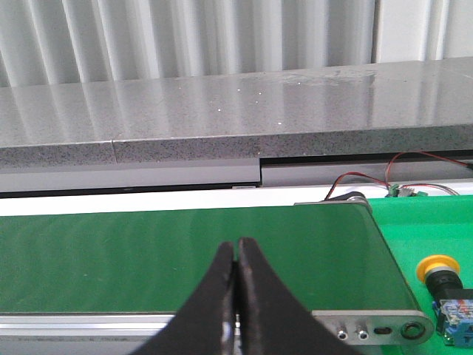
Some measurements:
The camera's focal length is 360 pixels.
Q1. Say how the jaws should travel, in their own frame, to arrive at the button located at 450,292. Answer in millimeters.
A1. right by 181 millimeters, down by 138 millimeters, forward by 160 millimeters

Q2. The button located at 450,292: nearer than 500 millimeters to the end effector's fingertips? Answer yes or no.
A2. yes

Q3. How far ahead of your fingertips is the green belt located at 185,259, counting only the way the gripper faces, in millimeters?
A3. 175 millimeters

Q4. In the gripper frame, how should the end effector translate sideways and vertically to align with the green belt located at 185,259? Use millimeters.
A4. left by 47 millimeters, down by 117 millimeters

